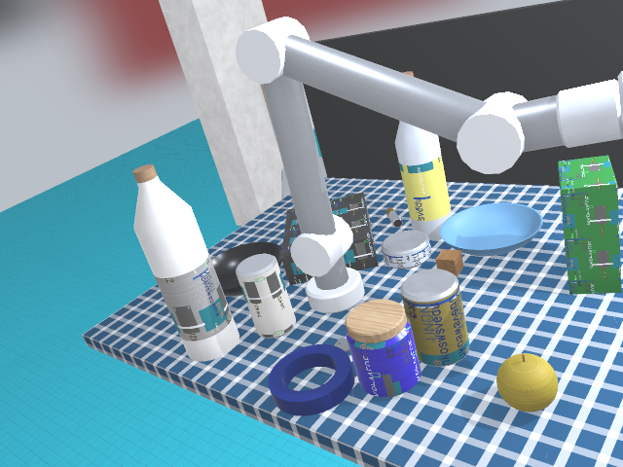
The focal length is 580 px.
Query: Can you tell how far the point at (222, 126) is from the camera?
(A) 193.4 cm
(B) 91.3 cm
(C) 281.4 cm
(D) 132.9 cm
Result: C
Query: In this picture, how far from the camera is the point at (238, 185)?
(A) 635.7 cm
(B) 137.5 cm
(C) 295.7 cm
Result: C
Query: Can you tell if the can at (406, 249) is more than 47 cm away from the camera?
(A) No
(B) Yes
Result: B
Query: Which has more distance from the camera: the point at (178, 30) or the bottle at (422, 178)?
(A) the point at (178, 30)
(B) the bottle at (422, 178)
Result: A
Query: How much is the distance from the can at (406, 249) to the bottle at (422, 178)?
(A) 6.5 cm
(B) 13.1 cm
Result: B
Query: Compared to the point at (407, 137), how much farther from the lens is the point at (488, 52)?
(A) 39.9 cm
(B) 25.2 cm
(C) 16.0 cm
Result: C
